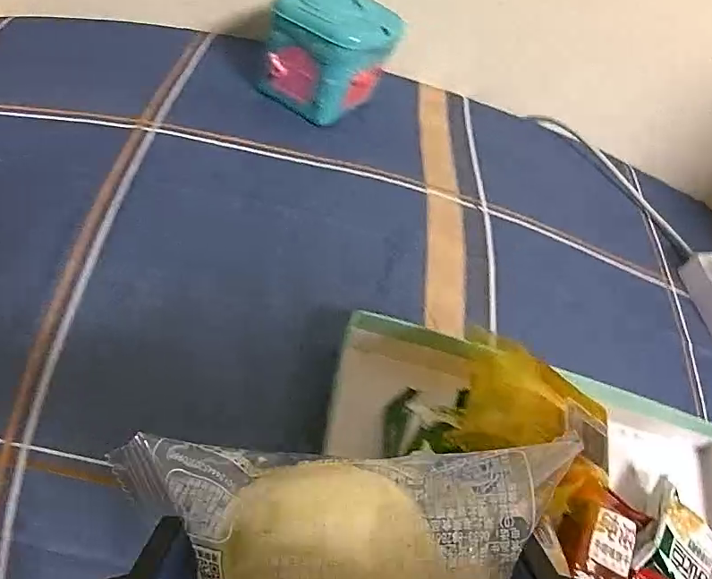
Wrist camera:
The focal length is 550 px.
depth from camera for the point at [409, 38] 44.7 cm.
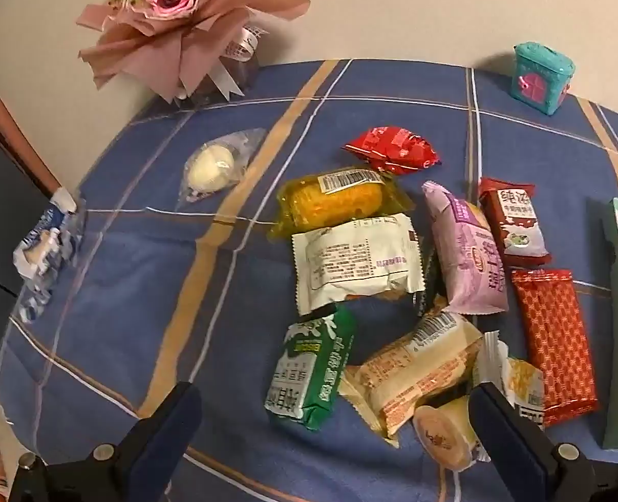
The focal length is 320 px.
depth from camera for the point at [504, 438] 6.6 cm.
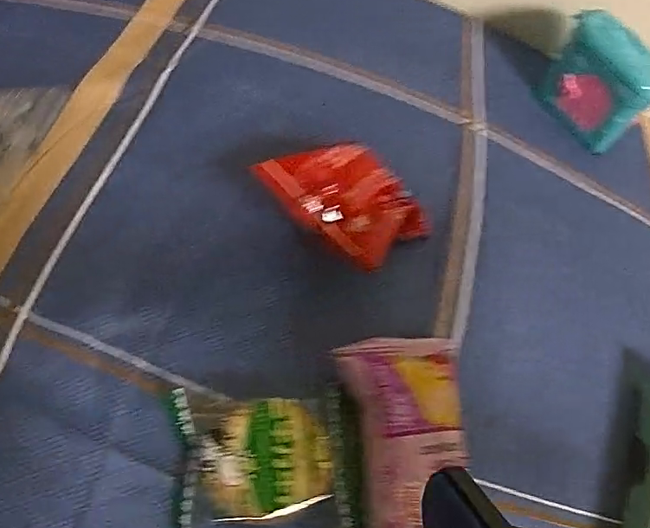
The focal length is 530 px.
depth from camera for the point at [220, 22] 33.1 cm.
